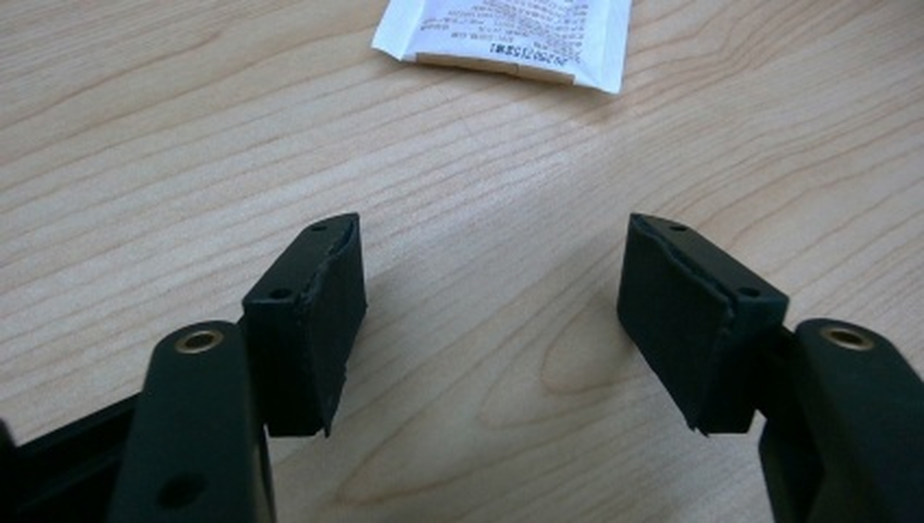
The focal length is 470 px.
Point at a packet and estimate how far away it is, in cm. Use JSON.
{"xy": [506, 38], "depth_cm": 12.8}
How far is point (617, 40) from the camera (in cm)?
13.0
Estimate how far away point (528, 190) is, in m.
0.119
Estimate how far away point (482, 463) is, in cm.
9.5
